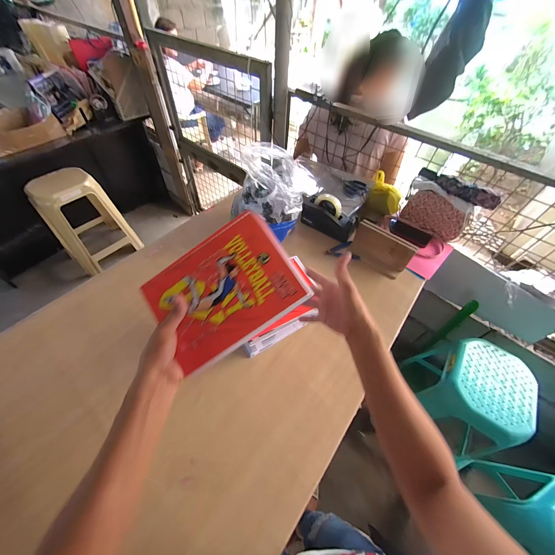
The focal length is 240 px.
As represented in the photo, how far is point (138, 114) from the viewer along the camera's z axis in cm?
201.6

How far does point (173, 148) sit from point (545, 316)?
265.0cm

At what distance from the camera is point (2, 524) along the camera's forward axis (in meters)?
0.443

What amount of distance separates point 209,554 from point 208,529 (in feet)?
0.107

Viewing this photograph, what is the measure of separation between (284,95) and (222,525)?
1.464 m

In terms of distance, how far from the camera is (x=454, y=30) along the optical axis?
127.1cm

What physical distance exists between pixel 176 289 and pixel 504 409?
1200mm

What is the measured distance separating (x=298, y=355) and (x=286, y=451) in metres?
0.210

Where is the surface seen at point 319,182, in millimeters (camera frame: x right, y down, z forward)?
(197, -442, 1133)

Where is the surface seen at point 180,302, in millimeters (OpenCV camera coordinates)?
(-128, 33, 319)

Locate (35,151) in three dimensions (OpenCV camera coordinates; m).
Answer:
(-1.764, -0.918, 1.773)

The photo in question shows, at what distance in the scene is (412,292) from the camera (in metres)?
0.804

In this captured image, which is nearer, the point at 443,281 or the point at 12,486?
the point at 12,486

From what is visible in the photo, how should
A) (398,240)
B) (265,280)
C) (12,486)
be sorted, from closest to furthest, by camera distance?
(265,280)
(12,486)
(398,240)

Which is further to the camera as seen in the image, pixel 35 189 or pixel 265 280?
pixel 35 189

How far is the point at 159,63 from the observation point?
1636 millimetres

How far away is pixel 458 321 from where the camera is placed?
1183 millimetres

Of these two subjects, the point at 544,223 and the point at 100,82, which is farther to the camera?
the point at 100,82

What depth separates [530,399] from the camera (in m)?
0.908

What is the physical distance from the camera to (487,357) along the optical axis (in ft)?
3.290

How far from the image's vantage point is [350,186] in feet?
3.531

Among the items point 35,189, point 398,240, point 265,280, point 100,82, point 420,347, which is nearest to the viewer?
point 265,280

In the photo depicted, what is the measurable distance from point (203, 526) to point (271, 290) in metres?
0.501
